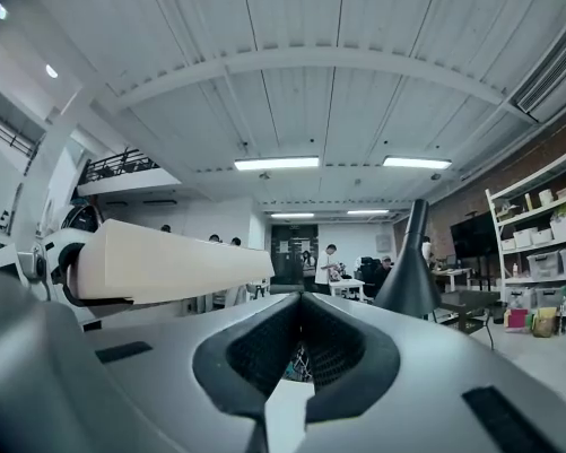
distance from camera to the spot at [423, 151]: 7.3 ft.
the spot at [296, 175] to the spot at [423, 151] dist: 8.2 ft.
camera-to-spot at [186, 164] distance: 10.3 ft.
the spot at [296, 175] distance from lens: 11.3 ft.
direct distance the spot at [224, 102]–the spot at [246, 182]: 7.0 ft.
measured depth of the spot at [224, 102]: 5.7 ft.
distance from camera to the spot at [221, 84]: 4.9 ft.
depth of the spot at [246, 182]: 12.6 ft.
